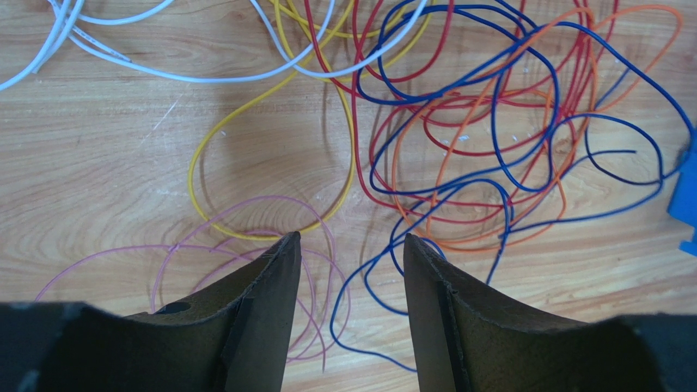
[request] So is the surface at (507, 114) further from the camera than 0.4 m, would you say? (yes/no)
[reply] No.
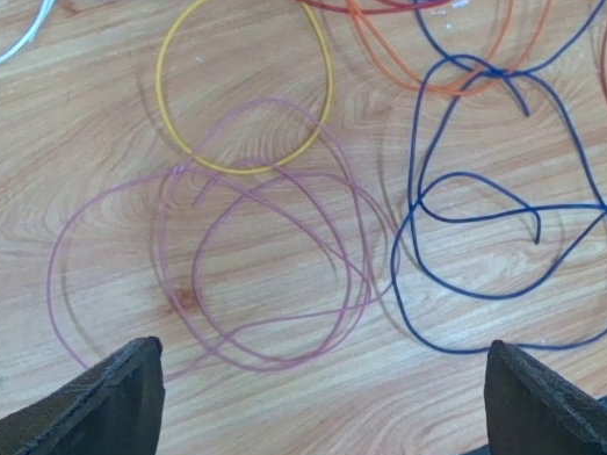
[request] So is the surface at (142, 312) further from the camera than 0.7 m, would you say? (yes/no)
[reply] No.
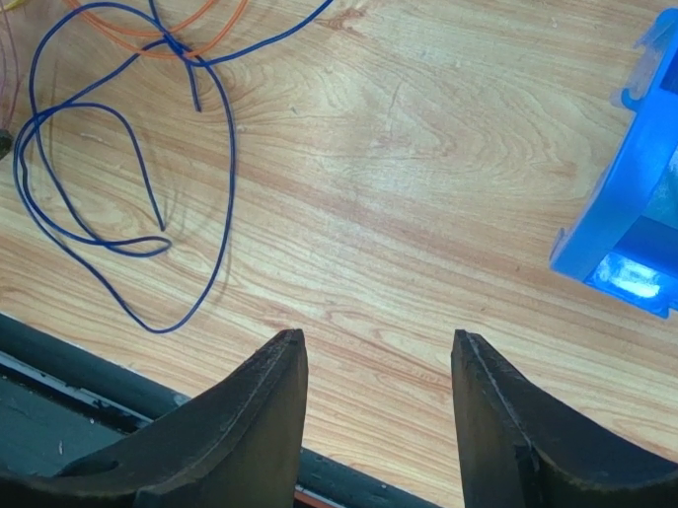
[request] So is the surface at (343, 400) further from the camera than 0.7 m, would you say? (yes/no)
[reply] No.
